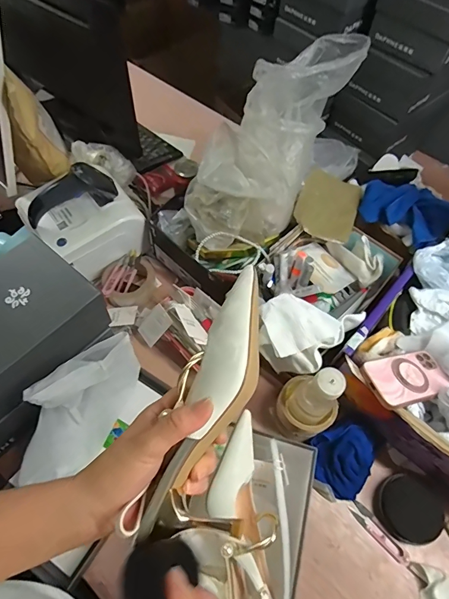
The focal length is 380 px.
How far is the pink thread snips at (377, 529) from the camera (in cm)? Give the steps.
Edges: (351, 502), (407, 565)
Real span ~ 12.8 cm
Apparent span = sqrt((407 - 351)**2 + (565 - 502)**2) = 84 px
Distance = focal length * real span / apparent span = 380 * 12.8 / 84 = 57.9 cm
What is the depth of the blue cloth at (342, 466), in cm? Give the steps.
Edges: (346, 423), (346, 501)
Real span ~ 12.3 cm
Apparent span = 501 - 423 = 78 px
Distance = focal length * real span / apparent span = 380 * 12.3 / 78 = 59.9 cm
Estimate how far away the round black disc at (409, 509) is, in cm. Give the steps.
Edges: (409, 473), (409, 544)
Real span ~ 10.7 cm
Apparent span = 544 - 473 = 71 px
Distance = focal length * real span / apparent span = 380 * 10.7 / 71 = 57.3 cm
